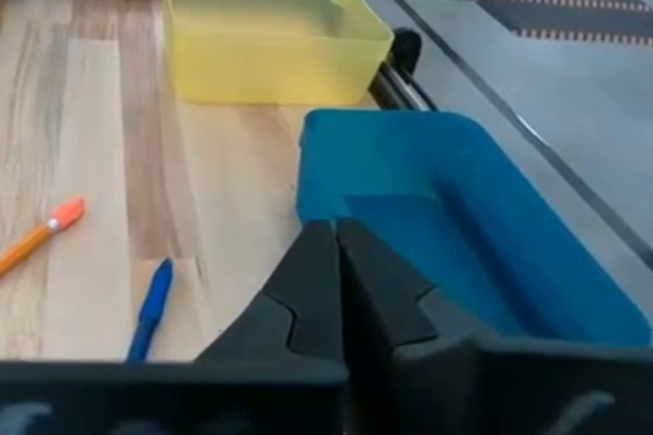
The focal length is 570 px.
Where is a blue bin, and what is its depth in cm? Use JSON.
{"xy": [408, 171], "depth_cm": 40.2}
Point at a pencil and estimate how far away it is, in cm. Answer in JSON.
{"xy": [67, 213], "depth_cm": 33.6}
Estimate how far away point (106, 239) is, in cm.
33.5
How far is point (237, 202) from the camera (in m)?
0.379
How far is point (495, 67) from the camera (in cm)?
266.1
